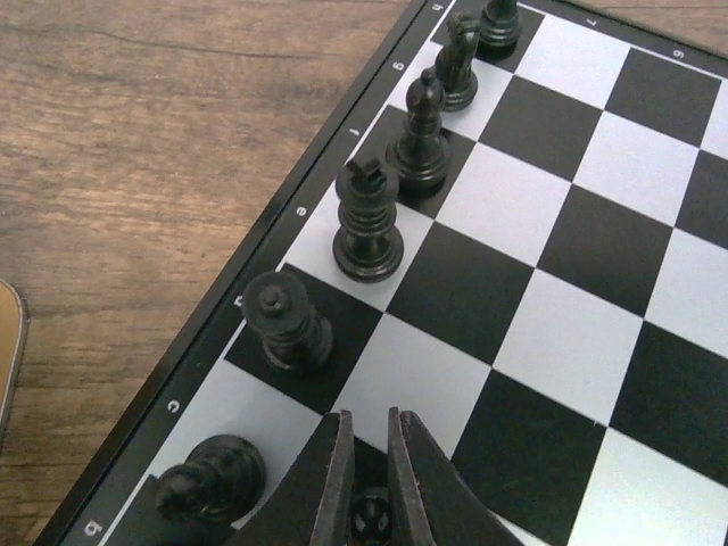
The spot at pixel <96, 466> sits 11cm from the camera.
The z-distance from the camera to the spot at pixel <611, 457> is 11cm.
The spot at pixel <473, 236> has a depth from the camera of 13cm.
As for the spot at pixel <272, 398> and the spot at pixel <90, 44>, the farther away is the spot at pixel <90, 44>.
